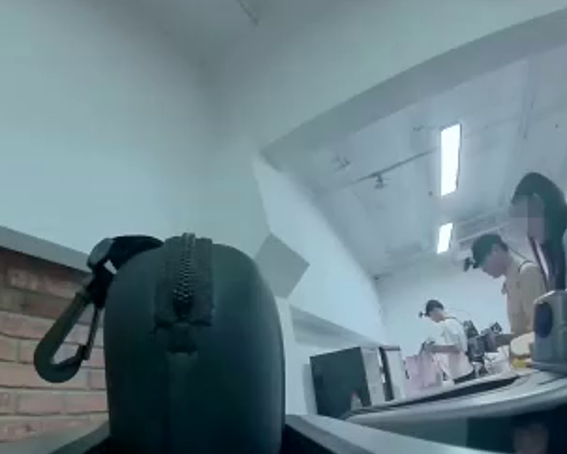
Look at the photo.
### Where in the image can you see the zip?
column 184, row 295

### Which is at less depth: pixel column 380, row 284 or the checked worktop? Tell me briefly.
The camera can't see the checked worktop from here.

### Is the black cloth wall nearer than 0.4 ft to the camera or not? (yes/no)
I can't find the black cloth wall in this picture.

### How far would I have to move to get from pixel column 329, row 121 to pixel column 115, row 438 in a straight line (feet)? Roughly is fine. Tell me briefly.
That's roughly 5 ft.

